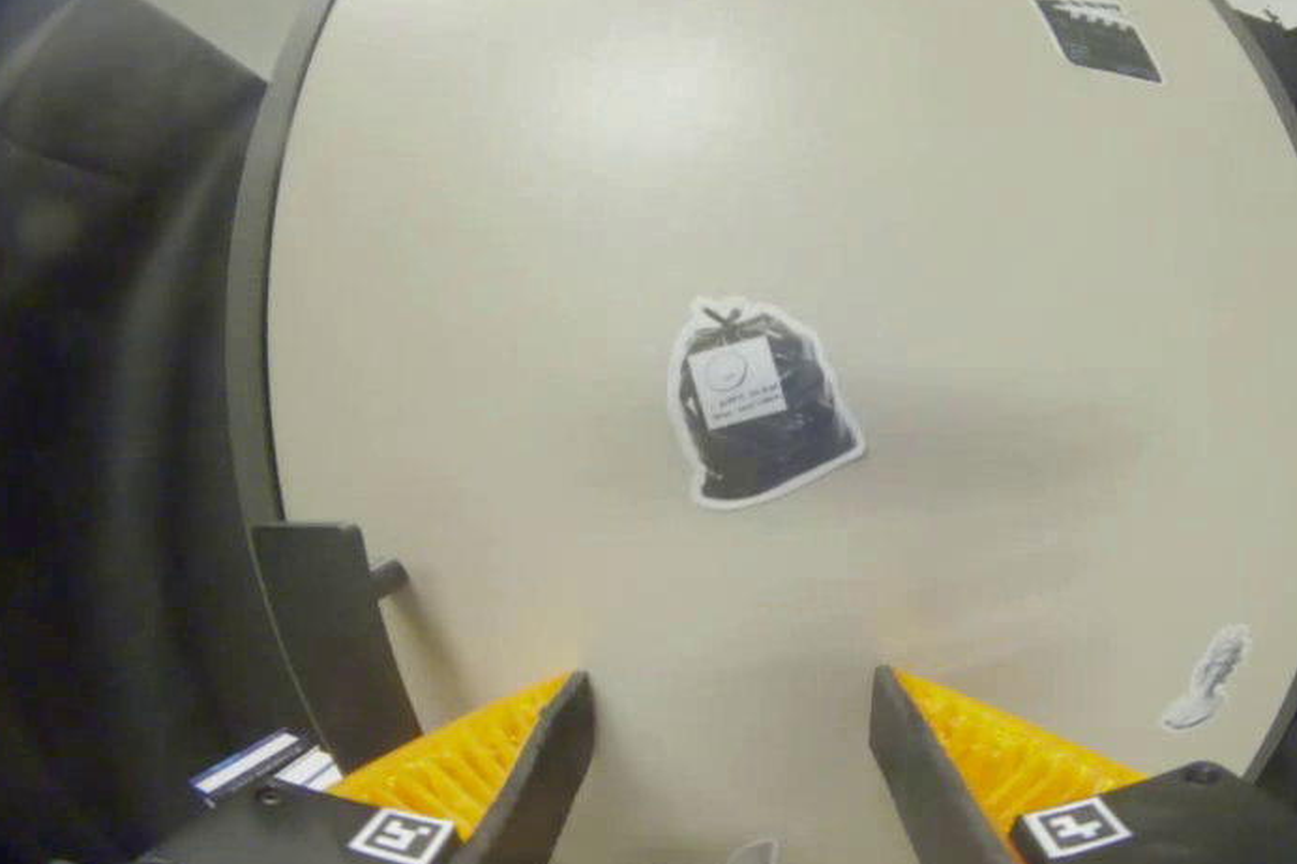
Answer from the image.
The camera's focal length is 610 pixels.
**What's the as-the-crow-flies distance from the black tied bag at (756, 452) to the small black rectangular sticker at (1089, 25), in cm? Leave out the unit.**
19.4

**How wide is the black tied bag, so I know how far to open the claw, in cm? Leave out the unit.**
3.5

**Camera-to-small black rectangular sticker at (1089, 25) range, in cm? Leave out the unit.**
13.1

